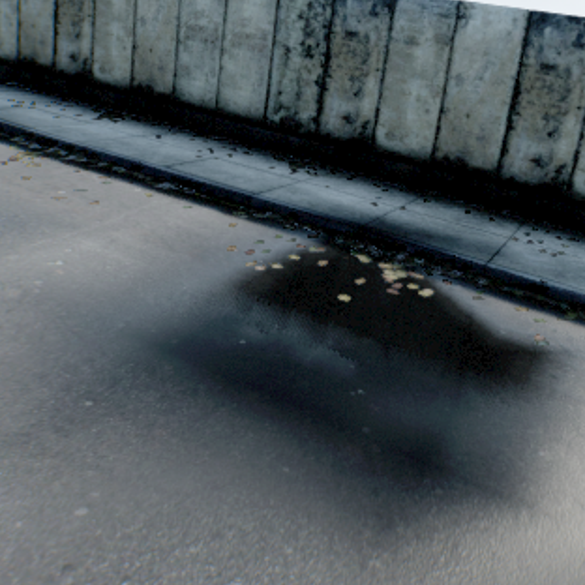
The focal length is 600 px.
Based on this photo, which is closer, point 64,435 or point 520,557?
point 520,557

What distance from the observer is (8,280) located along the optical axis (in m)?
6.30

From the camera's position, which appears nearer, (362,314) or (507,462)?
(507,462)

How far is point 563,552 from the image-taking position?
3.73 meters

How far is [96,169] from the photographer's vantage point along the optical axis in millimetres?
10181

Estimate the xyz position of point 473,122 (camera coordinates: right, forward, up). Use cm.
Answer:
(317, 985, 297)

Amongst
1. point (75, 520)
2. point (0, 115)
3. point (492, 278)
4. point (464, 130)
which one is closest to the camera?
point (75, 520)

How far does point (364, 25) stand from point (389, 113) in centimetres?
168

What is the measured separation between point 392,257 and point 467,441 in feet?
12.2

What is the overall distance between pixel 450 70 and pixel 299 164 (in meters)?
3.36

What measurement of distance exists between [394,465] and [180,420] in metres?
1.52

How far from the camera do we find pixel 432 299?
688cm

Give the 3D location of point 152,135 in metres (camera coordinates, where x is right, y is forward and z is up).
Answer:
(-2.73, 12.17, 3.18)

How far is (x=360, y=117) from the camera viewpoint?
10959 millimetres

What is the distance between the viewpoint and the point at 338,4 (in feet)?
34.4

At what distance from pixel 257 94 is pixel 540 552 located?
10243 millimetres

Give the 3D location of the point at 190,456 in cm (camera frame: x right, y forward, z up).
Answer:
(-62, 427, -101)

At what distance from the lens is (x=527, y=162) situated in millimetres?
9572

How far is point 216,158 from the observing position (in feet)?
35.9

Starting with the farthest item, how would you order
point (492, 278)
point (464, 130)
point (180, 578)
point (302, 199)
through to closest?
point (464, 130)
point (302, 199)
point (492, 278)
point (180, 578)

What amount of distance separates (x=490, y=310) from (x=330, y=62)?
6.39 meters

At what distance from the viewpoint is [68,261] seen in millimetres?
6824

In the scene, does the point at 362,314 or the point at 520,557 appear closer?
the point at 520,557
